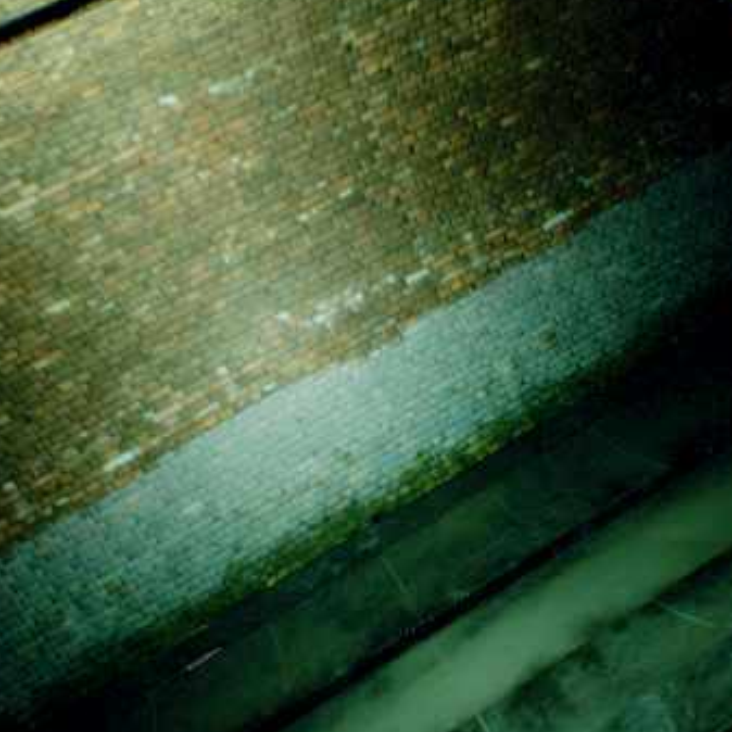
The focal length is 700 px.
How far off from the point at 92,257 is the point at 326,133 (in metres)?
2.32

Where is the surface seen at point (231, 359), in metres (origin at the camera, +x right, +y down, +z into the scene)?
(-1.28, -0.03, 6.87)

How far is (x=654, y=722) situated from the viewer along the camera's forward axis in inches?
100

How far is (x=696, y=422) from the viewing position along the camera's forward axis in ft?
21.0

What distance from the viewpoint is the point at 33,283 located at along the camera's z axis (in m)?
6.18

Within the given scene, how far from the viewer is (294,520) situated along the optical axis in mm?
6927

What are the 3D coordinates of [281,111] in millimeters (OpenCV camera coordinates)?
(-695, -2137, 6196)

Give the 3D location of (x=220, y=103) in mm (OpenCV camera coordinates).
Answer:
(-1143, -2083, 5884)

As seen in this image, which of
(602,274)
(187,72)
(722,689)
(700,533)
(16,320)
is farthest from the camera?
(602,274)

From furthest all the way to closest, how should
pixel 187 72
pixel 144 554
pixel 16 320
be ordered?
pixel 144 554, pixel 16 320, pixel 187 72

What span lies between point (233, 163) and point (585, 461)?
4.29 meters

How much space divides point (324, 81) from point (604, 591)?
4.73 metres

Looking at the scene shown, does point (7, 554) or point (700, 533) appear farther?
point (7, 554)

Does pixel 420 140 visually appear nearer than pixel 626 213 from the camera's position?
Yes

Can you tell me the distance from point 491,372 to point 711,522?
9.48 feet

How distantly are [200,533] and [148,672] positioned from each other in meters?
1.39

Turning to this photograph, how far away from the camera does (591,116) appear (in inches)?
288

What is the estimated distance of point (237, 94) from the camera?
590 centimetres

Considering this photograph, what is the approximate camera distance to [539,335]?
23.9 ft

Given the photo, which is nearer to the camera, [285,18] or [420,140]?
[285,18]

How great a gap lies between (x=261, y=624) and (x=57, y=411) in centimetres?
276

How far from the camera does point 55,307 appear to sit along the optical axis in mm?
6352

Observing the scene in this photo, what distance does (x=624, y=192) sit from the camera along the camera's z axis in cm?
743
